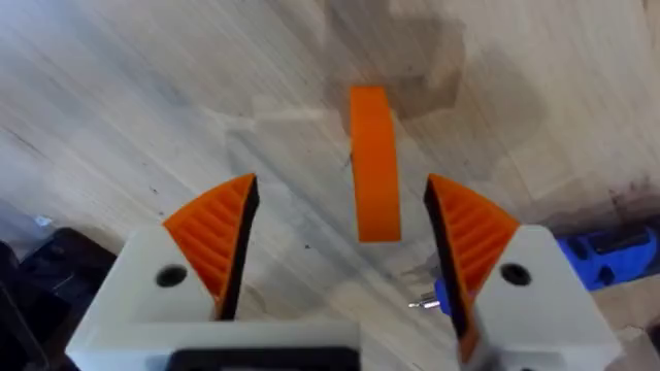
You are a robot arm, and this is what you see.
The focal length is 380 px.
Relative to the camera, point (x=111, y=260) sits at a depth of 29.4 cm.
The range from the camera to point (x=480, y=232) is 14.3 cm.
The camera is separated from point (x=339, y=259) by 31.4 cm.
